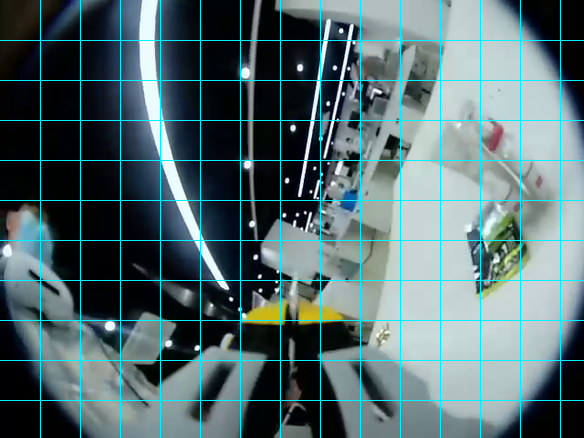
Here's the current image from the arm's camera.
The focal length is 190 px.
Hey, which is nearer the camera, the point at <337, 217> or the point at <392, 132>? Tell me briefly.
Going with the point at <392, 132>.
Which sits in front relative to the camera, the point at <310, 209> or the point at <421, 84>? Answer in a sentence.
The point at <421, 84> is nearer the lens.
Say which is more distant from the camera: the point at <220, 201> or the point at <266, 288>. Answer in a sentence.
The point at <266, 288> is the farther one.
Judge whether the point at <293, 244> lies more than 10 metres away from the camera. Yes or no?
No.
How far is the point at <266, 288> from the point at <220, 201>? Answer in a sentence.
I get 3.89 metres.
